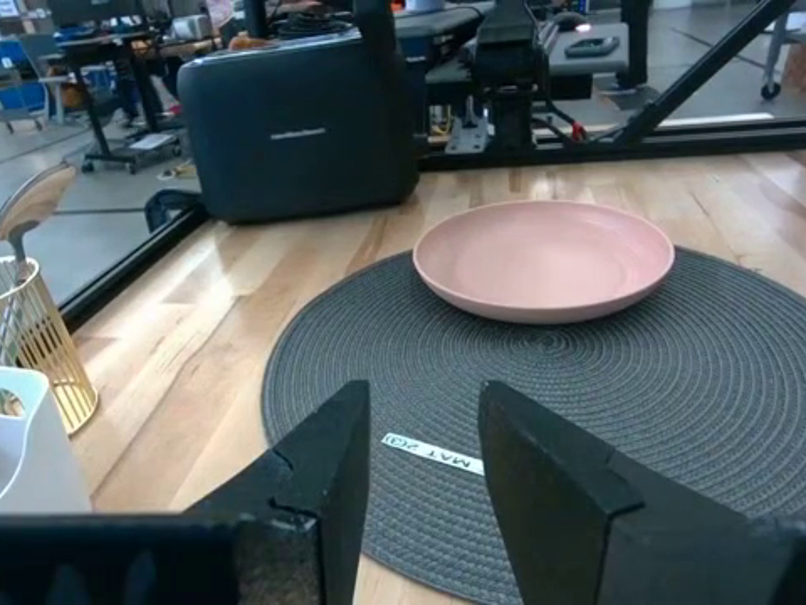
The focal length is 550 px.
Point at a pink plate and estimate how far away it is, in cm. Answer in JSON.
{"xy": [543, 257], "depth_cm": 45.2}
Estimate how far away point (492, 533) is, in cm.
24.5
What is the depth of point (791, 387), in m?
0.30
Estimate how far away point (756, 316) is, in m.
0.36
